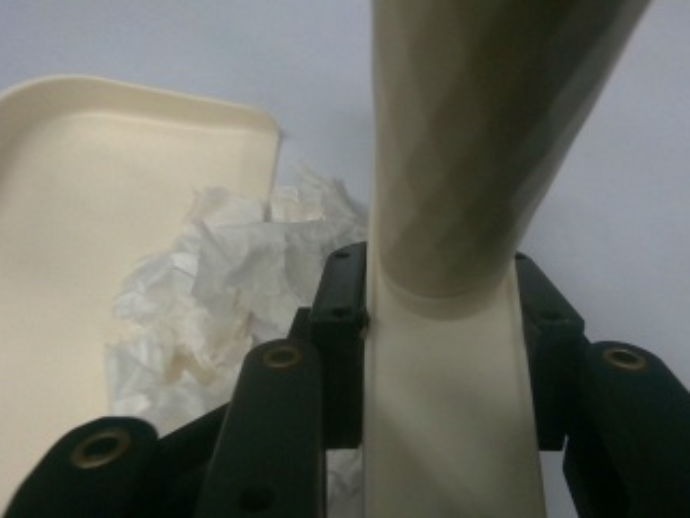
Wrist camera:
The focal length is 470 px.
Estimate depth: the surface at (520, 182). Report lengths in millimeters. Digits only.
55

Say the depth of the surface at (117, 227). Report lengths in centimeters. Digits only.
19.5

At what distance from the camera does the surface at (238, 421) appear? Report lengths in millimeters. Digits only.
61

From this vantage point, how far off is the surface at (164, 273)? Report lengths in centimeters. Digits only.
16.7

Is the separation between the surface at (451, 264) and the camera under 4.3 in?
Yes.

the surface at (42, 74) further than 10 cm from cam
Yes.

